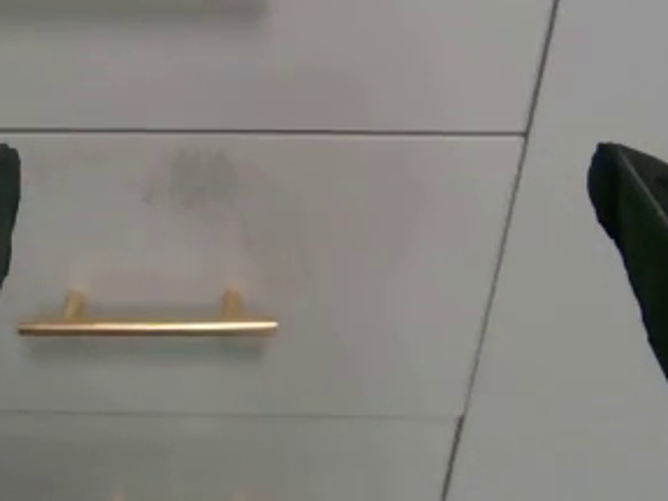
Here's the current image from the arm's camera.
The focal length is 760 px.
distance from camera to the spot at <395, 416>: 57.1 cm
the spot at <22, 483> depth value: 61.3 cm
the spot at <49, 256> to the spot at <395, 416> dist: 27.4 cm
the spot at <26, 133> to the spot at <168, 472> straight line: 31.8 cm
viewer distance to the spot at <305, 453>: 59.3 cm
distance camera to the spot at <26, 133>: 39.5 cm
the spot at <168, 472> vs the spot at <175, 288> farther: the spot at <168, 472>
